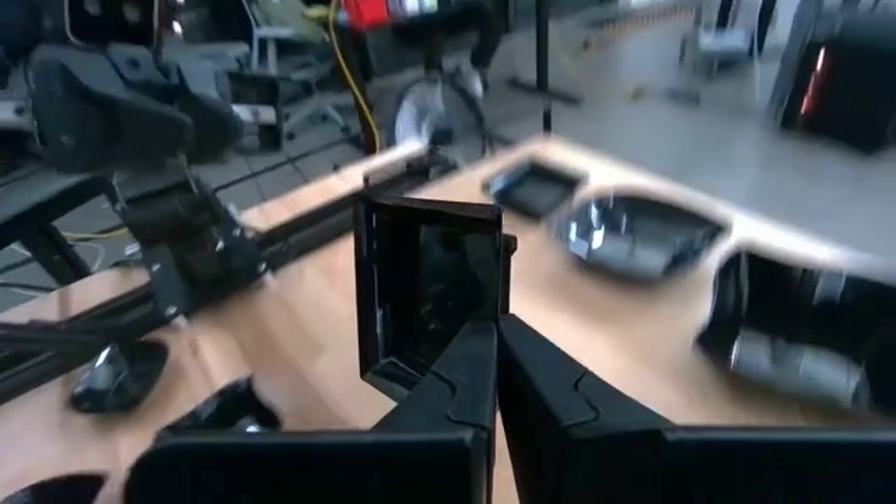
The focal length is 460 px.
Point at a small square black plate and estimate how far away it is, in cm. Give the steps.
Pixel: (529, 189)
Endpoints: (493, 179), (567, 200)
Span in the image = √((567 - 493)² + (200 - 179)²) = 77 px
True span ≈ 6.4 cm
Depth = focal length · true span / span in the image = 460 · 6.4 / 77 = 38.2 cm
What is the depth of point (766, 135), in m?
2.437
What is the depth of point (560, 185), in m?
0.361
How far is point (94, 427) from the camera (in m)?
0.421
